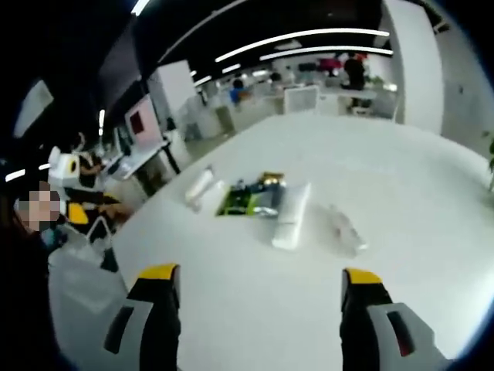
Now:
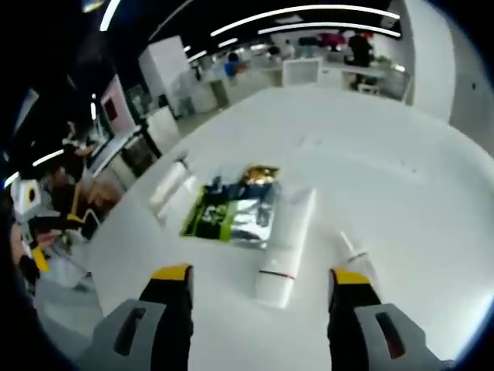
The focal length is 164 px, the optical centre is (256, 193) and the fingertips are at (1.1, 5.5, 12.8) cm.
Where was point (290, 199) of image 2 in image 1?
[293, 190]
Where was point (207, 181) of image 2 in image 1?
[232, 182]
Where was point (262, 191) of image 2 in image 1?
[275, 186]
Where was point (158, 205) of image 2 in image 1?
[194, 198]
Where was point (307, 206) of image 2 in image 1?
[304, 192]
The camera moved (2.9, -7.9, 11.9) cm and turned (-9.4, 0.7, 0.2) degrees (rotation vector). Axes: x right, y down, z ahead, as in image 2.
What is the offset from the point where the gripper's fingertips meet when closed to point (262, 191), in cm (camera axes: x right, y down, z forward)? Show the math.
In image 1: (275, 186)
Lens distortion: small
Without the rotation = (275, 186) rotated by (9.4, -0.7, -0.2) degrees = (273, 159)
Parallax in y = 159 - 191 = -32 px
Pixels from centre = 159 - 193 = -34 px
Depth = (focal length · move down - pixels from centre · move ahead) / parallax = (164 · (-7.9) - (-34) · 11.9) / (-32) = (-1295.6 - (-404.6)) / (-32) = -891 / (-32) = 27.8 cm
Right of the camera = (x - centre x) · depth / focal length = (262 - 256) · 27.8 / 164 = 1.0 cm
Down from the camera = (y - centre y) · depth / focal length = (191 - 193) · 27.8 / 164 = -0.3 cm
From the fingertips = (right, down, depth) - fingertips = (1.0, -0.3, 27.8) - (1.1, 5.5, 12.8) = (-0.1, -5.8, 15.0) cm
Between the fingers? no
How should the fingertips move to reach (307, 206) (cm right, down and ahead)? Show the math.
In image 1: (304, 192)
Lens distortion: small
Without the rotation = (304, 192) rotated by (9.4, -0.7, -0.2) degrees = (302, 165)
Parallax in y = 165 - 206 = -41 px
Pixels from centre = 165 - 193 = -28 px
Depth = (focal length · move down - pixels from centre · move ahead) / parallax = (164 · (-7.9) - (-28) · 11.9) / (-41) = (-1295.6 - (-333.2)) / (-41) = -962.4 / (-41) = 23.5 cm
Right of the camera ≈ 7.6 cm
Down from the camera ≈ 2.0 cm
From the fingertips = (right, down, depth) - fingertips = (7.6, 2.0, 23.5) - (1.1, 5.5, 12.8) = (6.5, -3.5, 10.7) cm
Between the fingers? no
